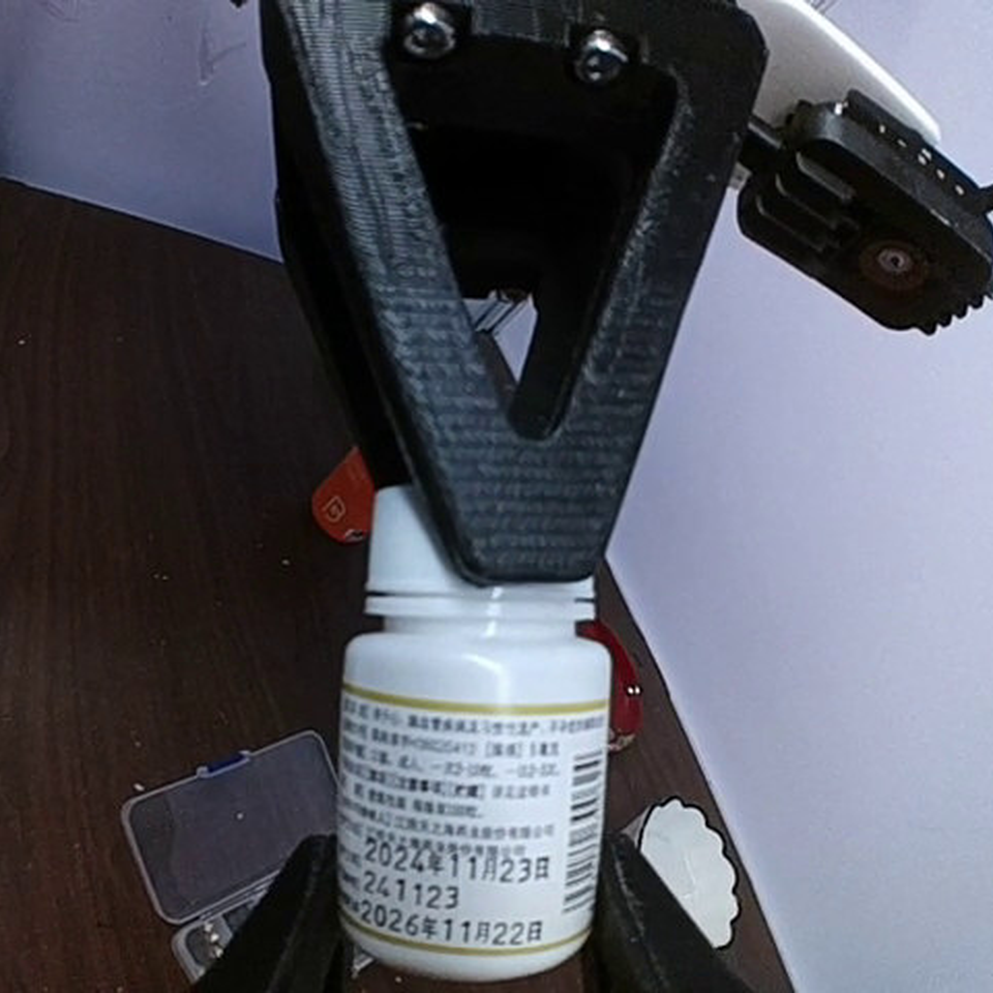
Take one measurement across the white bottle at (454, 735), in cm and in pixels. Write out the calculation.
Real size ~ 2.9 cm
Edges: (343, 730), (605, 743)
Apparent size = sqrt((605 - 343)**2 + (743 - 730)**2) = 262 px
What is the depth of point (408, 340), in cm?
6.9
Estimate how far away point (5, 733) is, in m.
0.282
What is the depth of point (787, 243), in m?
0.125
